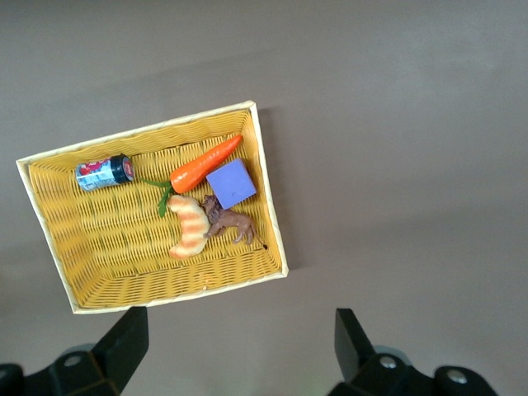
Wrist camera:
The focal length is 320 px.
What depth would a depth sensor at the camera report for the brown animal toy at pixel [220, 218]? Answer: 0.545 m.
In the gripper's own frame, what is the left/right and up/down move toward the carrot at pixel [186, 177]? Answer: Left 0.118 m and up 0.052 m.
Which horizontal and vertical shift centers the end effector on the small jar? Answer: Left 0.234 m and up 0.064 m.
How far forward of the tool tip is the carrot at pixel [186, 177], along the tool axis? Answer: 0.376 m.
